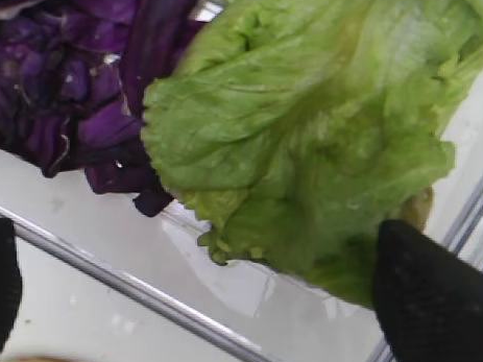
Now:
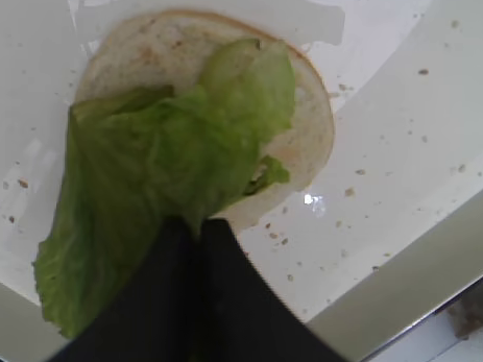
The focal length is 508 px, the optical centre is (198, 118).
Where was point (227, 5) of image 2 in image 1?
[49, 346]
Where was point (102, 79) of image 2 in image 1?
out of view
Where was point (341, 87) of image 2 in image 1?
out of view
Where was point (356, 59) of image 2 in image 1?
out of view
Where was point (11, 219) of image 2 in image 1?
out of view
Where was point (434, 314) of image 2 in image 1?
out of view
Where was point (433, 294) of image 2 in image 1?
out of view
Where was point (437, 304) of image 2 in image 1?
out of view
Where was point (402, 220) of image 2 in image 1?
out of view
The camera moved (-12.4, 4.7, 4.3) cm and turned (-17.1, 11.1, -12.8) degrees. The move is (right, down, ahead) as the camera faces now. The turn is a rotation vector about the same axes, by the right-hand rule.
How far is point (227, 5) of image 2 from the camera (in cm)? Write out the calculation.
Same point in image 1: (49, 346)
Lens distortion: small
Corrected for the turn = (49, 346) rotated by (17.1, -11.1, 12.8) degrees = (-81, 144)
Disparity in x = -81 - 227 = -308 px
Pixels from centre = -81 - 198 = -279 px
Depth = (focal length * move right - pixels from centre * move ahead) / disparity = (508 * (-12.4) - (-279) * 4.3) / (-308) = (-6299.2 - (-1199.7)) / (-308) = -5099.5 / (-308) = 16.6 cm
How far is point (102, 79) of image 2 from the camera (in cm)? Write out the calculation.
Same point in image 1: out of view, so can't triangulate
Depth ≈ 16.7 cm
